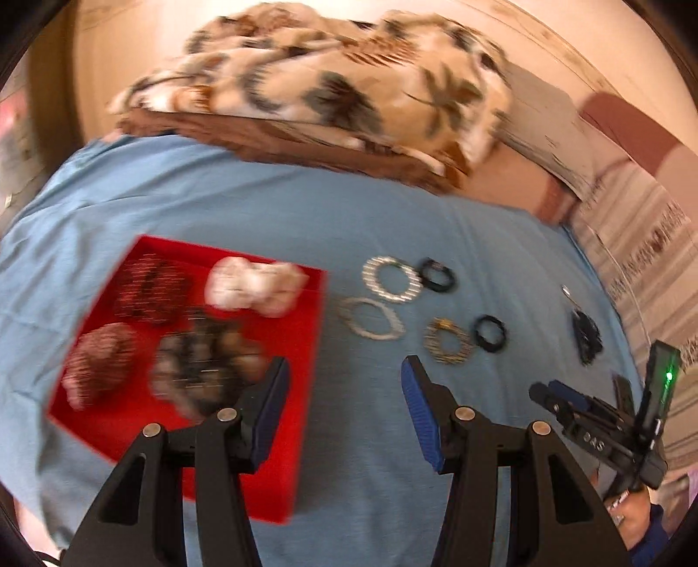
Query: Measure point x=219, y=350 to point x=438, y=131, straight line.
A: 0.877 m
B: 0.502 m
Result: B
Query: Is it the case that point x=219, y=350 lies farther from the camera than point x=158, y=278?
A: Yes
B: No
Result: B
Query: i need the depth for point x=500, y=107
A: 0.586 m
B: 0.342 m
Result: B
